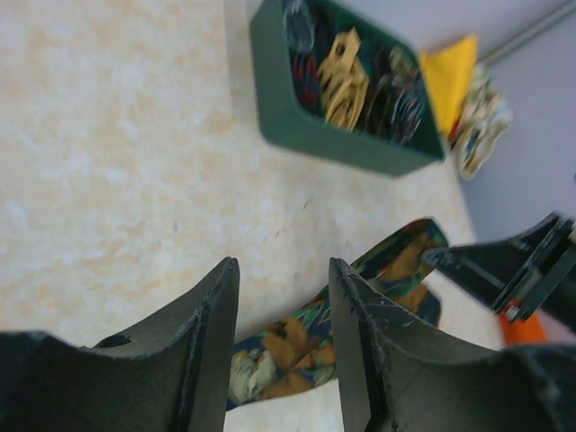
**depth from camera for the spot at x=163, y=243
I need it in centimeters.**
Approx. 37.6 cm.

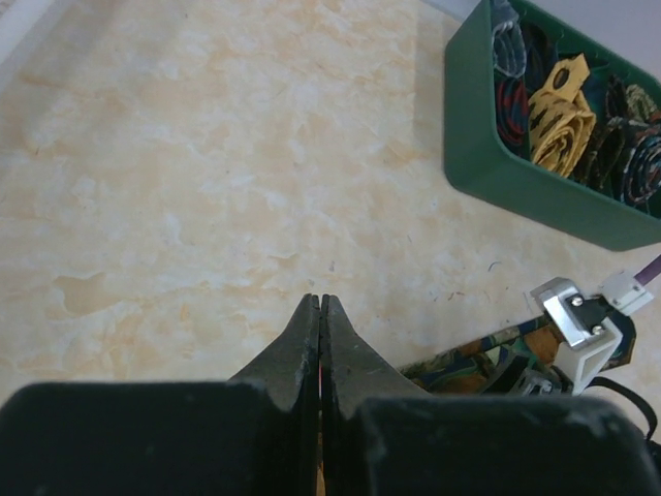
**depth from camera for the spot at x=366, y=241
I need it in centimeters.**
Approx. 40.6 cm.

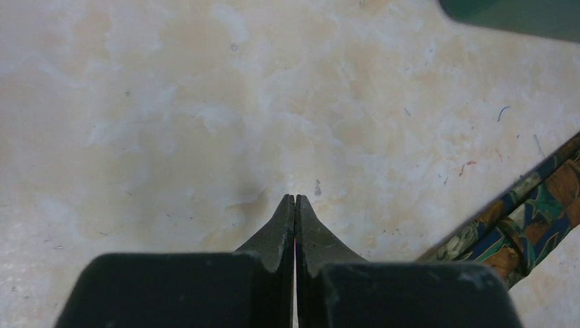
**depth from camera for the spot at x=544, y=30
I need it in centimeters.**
Approx. 25.5 cm.

